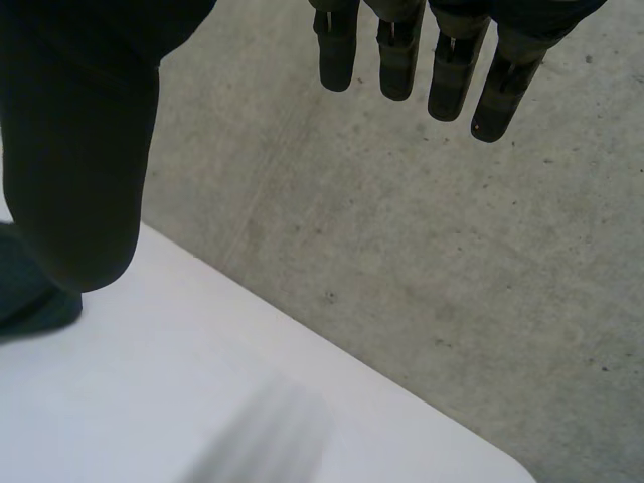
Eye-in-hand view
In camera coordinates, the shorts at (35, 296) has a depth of 17 in.
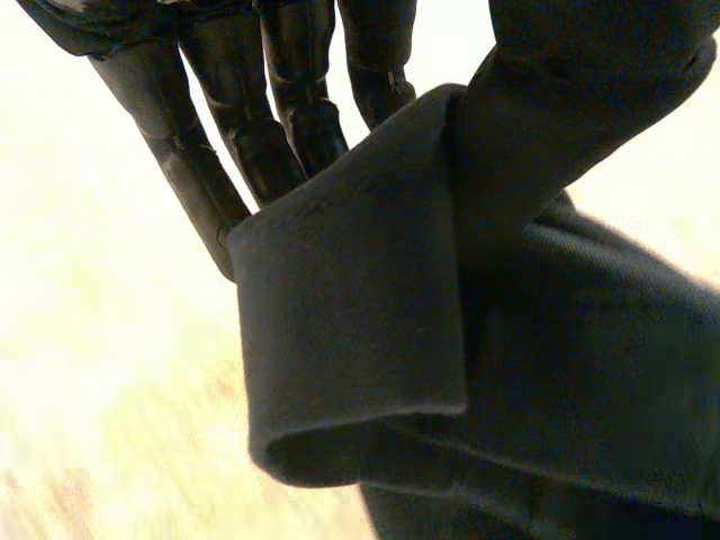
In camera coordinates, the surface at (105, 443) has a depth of 20 in.
